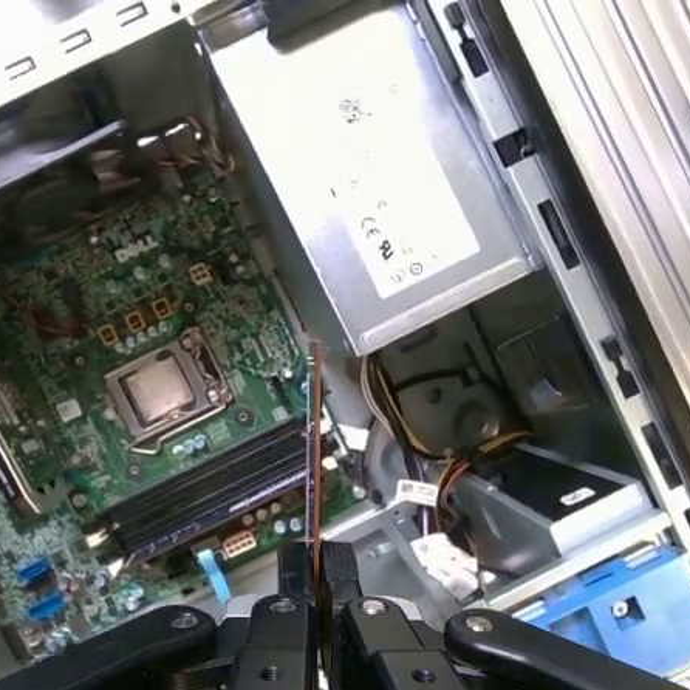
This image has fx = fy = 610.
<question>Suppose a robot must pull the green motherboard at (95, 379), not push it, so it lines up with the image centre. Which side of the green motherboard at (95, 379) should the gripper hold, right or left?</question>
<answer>Right.</answer>
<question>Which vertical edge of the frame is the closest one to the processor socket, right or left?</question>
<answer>Left.</answer>
